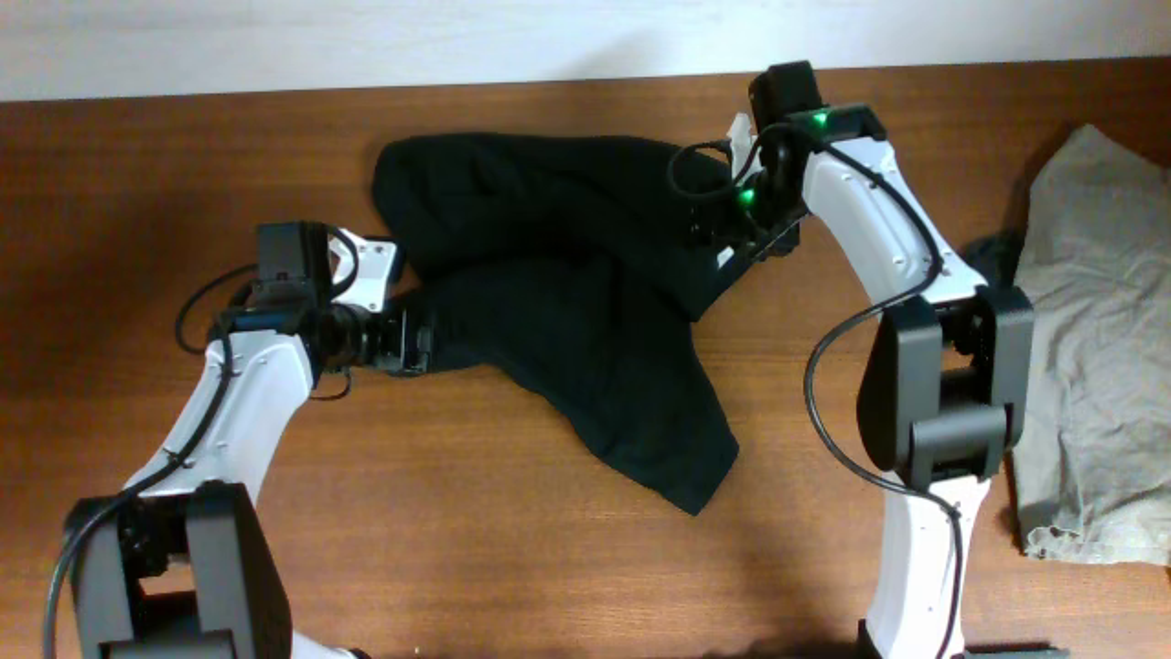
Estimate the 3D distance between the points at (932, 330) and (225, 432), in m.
0.443
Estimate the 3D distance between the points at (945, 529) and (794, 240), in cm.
35.1
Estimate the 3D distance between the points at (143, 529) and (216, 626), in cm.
7.4
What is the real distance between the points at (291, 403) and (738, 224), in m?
0.465
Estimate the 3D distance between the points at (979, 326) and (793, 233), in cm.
31.2
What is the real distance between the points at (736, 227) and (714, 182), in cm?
5.1
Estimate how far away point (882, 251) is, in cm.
58.5
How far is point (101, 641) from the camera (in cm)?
44.3
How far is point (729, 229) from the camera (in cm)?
83.6
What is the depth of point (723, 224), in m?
0.835
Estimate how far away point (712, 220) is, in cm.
83.3
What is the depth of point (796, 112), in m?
0.745
